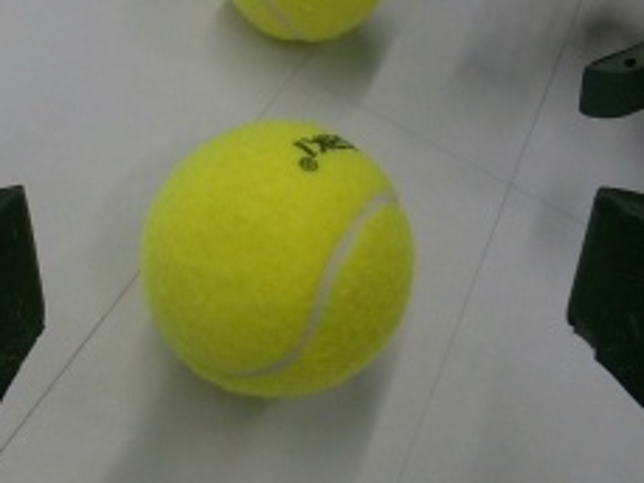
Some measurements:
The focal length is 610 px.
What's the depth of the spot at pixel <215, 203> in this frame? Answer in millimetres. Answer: 123 mm
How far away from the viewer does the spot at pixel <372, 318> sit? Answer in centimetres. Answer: 13 cm
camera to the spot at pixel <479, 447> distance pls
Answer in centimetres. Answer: 17 cm
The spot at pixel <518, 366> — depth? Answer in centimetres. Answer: 19 cm
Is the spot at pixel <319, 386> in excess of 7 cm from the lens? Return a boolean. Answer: True
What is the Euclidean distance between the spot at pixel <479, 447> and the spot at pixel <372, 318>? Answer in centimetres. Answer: 7 cm
